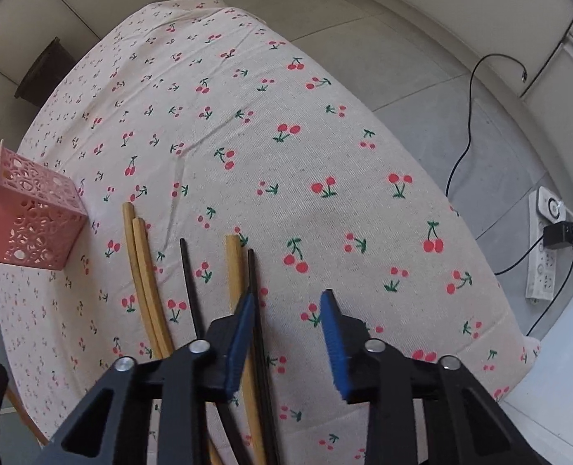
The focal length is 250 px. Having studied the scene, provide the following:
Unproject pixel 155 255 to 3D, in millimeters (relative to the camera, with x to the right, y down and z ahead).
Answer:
(-87, 15, 153)

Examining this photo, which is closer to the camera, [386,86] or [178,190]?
[178,190]

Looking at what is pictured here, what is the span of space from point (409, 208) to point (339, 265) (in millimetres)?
50

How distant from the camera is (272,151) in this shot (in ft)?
0.494

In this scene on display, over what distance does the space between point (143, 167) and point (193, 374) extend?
162 mm

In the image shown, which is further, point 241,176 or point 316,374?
point 241,176

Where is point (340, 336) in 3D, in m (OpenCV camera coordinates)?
(0.019, 0.037, 0.085)

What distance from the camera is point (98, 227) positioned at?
0.170 metres

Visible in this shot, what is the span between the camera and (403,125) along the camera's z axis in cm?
41.0

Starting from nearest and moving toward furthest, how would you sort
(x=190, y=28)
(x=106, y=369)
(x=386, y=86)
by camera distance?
(x=106, y=369) → (x=190, y=28) → (x=386, y=86)

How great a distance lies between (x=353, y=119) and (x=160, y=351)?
0.629ft

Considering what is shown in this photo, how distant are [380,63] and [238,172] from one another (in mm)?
506

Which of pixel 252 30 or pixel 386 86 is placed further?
pixel 386 86

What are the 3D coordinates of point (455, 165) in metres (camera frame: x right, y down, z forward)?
(0.298, -0.121, 0.368)

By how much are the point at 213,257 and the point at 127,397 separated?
0.099 metres

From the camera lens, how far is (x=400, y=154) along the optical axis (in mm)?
135

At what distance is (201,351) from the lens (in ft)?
0.240

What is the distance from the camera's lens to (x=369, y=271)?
0.417 ft

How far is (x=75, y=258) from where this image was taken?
0.171 meters

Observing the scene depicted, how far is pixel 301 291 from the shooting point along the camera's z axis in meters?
0.132

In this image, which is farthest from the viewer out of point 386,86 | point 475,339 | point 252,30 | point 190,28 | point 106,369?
point 386,86

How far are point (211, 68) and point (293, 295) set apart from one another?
0.193 metres

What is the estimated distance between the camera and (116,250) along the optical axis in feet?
0.527
